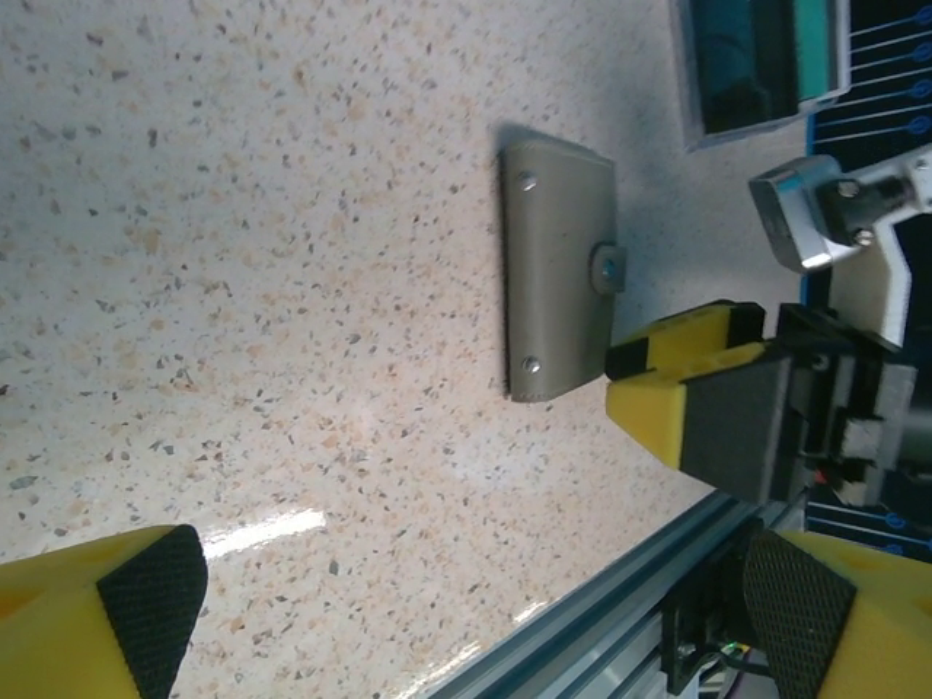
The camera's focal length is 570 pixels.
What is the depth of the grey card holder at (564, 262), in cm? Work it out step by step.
Real span ≈ 10.5 cm
Edges: (560, 142), (568, 391)
Apparent span = √((568 - 560)² + (391 - 142)²) = 249 px
Distance = focal length × real span / apparent span = 570 × 10.5 / 249 = 24.0 cm
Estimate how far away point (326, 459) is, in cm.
17.6
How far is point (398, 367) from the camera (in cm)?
19.5
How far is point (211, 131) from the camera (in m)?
0.144
